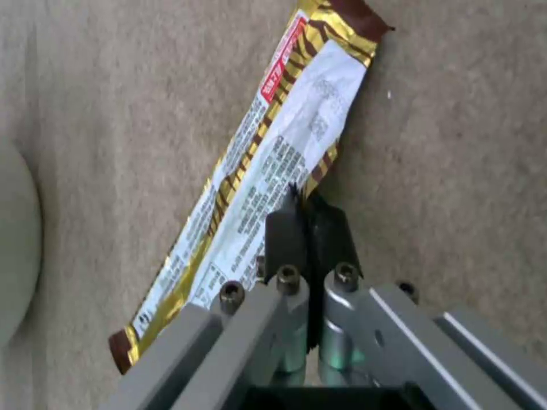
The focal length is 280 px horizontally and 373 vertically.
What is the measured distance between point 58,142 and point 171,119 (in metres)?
0.175

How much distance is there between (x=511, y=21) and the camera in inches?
3.99

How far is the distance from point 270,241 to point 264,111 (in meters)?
0.060

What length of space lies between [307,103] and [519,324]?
0.337 feet

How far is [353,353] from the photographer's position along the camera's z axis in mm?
90

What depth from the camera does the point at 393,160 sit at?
120 millimetres

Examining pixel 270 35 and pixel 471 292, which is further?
pixel 270 35

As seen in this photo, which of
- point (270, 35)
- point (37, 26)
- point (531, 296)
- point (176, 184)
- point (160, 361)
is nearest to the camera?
point (160, 361)

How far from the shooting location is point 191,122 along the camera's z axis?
185 mm

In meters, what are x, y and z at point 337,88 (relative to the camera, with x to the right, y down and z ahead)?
(0.029, -0.039, 0.125)

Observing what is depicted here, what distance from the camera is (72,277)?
0.265m

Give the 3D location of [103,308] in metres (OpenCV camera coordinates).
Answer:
(-0.144, 0.066, 0.236)

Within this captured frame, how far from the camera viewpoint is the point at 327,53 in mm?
127

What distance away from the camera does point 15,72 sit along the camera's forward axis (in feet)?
1.154

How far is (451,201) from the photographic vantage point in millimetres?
108

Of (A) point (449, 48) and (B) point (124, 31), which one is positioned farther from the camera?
(B) point (124, 31)

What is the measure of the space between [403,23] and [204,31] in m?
0.122

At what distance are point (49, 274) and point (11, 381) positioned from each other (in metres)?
0.139

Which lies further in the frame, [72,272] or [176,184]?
[72,272]

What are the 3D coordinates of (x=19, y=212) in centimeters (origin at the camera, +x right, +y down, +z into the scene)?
(-25.1, 0.5, 27.4)

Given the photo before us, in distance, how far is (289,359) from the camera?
0.089 metres

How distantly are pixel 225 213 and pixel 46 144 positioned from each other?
27.3 centimetres

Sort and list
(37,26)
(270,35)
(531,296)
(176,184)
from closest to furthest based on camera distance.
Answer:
(531,296)
(270,35)
(176,184)
(37,26)
